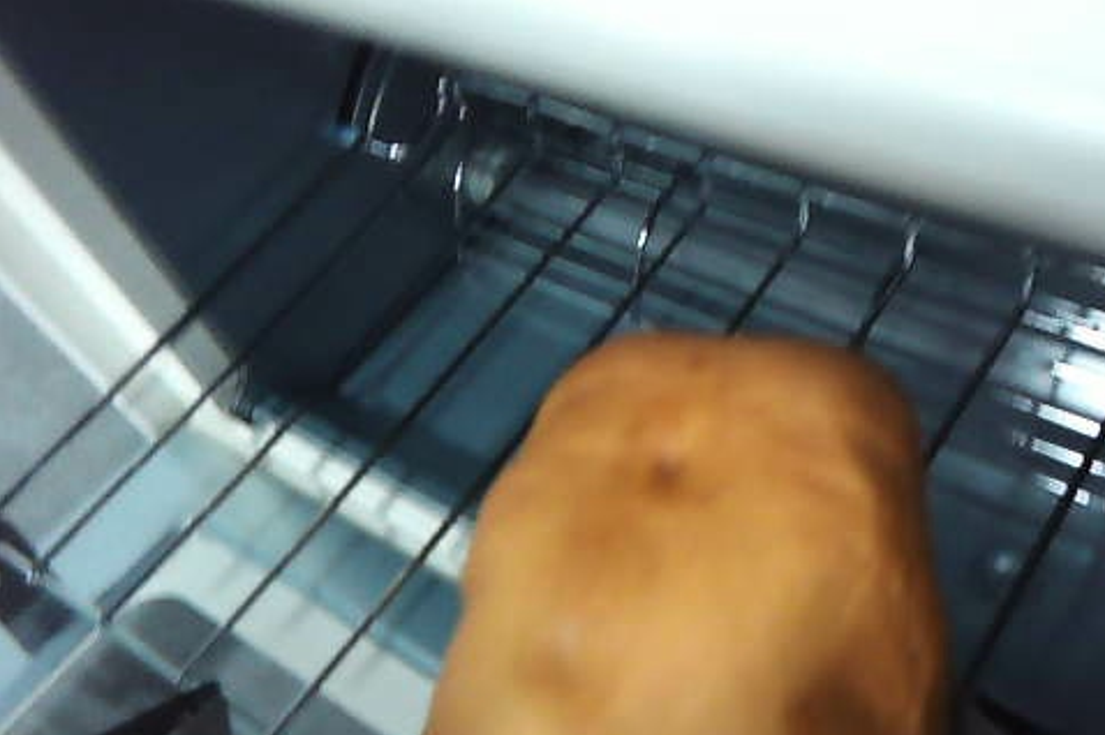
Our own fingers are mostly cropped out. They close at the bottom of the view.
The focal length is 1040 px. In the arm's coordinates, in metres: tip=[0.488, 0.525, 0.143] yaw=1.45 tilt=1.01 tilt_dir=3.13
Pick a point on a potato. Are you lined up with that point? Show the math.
Potato: at (692, 655)
Where the gripper would land if it went straight down: (604, 710)
Gap right in the picture: about 0.014 m
Gap up in the picture: about -0.004 m
Picture right, in the arm's axes = (cos(yaw), sin(yaw)) = (cos(1.45), sin(1.45)) = (0.121, 0.993)
Picture up, in the arm's axes = (-sin(yaw), cos(yaw)) = (-0.993, 0.121)
Move = gap right * picture right + gap up * picture up = 0.014 * (0.121, 0.993) + (-0.004) * (-0.993, 0.121) = (0.006, 0.013) m
Goal = tip + move = (0.488, 0.525) + (0.006, 0.013) = (0.494, 0.538) m
Length of the move = sqrt(0.006^2 + 0.013^2) = 0.014 m
Lined up (within 0.02 m)? 0.014 < 0.02, so yes
